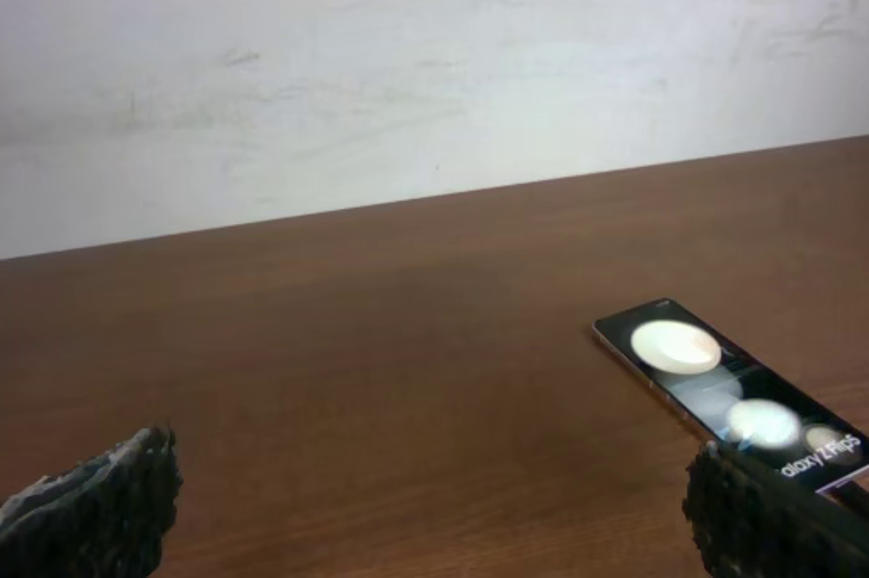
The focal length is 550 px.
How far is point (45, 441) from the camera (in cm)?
34.3
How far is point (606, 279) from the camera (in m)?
0.459
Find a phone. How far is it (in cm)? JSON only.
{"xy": [750, 408], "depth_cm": 31.6}
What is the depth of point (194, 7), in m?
0.499
